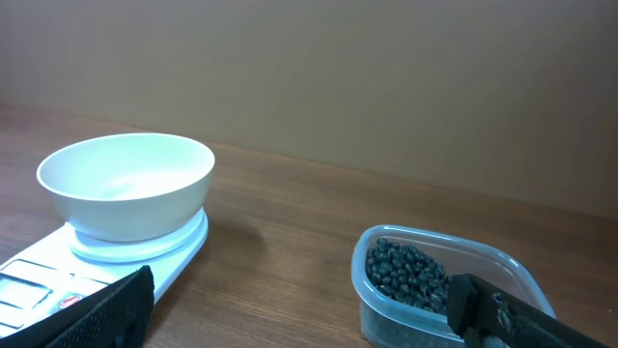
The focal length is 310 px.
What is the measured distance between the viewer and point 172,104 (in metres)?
0.67

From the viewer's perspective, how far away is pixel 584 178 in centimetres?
54.1

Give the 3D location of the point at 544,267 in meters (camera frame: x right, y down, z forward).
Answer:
(0.319, 0.125, 0.414)

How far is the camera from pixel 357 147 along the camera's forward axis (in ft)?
2.01

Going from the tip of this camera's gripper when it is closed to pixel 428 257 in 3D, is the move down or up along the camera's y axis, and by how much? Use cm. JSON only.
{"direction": "down", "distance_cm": 4.8}

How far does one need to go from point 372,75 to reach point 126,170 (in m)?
0.42

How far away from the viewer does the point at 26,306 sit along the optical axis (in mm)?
259

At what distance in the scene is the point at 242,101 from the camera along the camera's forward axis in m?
0.63

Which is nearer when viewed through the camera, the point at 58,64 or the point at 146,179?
the point at 146,179

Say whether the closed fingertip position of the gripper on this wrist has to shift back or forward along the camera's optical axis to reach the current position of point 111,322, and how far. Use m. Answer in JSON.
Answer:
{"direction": "back", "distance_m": 0.020}

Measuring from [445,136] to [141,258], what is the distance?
0.51m

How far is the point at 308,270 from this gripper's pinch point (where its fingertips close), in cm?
27.7

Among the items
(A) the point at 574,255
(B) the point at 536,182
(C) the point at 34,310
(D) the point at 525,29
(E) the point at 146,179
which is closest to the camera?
(C) the point at 34,310

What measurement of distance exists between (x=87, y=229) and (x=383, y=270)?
0.27 meters

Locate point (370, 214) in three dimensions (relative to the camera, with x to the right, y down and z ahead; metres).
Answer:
(0.100, 0.063, 0.485)

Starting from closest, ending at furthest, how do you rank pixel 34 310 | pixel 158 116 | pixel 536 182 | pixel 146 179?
pixel 34 310, pixel 146 179, pixel 536 182, pixel 158 116

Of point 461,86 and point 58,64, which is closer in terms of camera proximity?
point 461,86

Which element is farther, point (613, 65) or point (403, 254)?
point (613, 65)

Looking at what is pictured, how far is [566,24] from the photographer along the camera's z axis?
46.0cm

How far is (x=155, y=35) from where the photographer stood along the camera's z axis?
614 millimetres

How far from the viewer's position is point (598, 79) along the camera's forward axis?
0.48 metres

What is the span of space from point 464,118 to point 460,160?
0.08m

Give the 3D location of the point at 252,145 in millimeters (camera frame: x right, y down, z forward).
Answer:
(-113, -59, 665)

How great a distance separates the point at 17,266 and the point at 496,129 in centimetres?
67.3

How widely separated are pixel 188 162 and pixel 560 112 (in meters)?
0.58

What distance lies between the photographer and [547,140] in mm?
530

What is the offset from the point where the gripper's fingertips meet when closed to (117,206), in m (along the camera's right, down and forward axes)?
(-0.162, -0.007, 0.172)
